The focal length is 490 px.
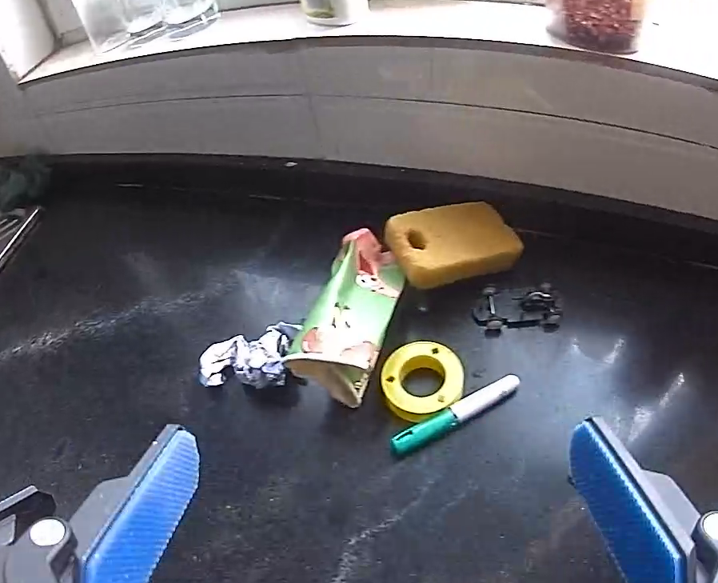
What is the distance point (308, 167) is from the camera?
18.64 inches

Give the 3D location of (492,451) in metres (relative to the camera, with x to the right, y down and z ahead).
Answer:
(0.091, 0.110, 0.315)

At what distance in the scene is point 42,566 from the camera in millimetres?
60

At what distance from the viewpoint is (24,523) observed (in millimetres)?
137

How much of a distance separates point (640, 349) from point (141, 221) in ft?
1.76

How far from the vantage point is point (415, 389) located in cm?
35.3

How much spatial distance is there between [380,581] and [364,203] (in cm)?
34.2

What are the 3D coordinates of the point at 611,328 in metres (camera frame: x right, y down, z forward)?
(0.202, 0.030, 0.355)

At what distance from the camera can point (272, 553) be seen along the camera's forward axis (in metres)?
0.29

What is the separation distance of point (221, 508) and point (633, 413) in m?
0.31

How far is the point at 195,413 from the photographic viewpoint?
0.37m

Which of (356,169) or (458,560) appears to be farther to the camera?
(356,169)

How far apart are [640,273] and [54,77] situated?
69.4 cm

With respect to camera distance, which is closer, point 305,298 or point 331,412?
point 331,412

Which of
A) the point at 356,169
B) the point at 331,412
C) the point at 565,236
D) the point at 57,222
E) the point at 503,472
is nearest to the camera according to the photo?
the point at 503,472

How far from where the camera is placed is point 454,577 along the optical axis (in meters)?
0.27

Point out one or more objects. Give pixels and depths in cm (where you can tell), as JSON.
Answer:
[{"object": "green carton", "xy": [349, 324], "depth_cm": 33.0}, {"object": "window sill", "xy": [384, 28]}]

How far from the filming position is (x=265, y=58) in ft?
1.30
